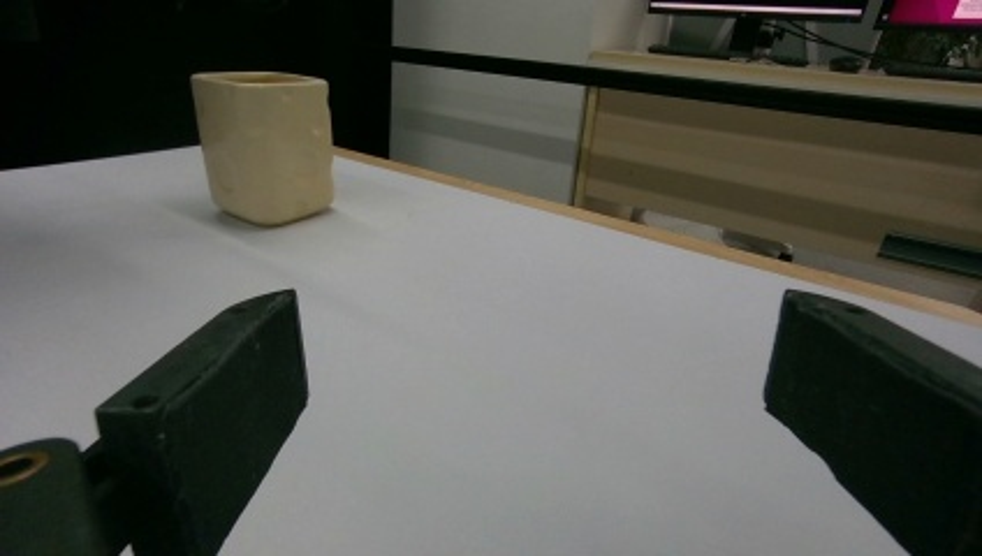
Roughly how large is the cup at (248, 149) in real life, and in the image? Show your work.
Actual span ≈ 9.8 cm
Opposite edges: (202, 149), (332, 149)
Span in pixels = 332 - 202 = 130 px
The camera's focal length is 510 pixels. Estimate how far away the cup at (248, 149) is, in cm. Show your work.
Depth = focal length × actual span / span in pixels = 510 × 9.8 / 130 = 38.4 cm
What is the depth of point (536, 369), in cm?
26.0
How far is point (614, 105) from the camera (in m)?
1.47
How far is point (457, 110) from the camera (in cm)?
173.2
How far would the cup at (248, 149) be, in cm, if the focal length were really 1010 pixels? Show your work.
Depth = focal length × actual span / span in pixels = 1010 × 9.8 / 130 = 76.1 cm
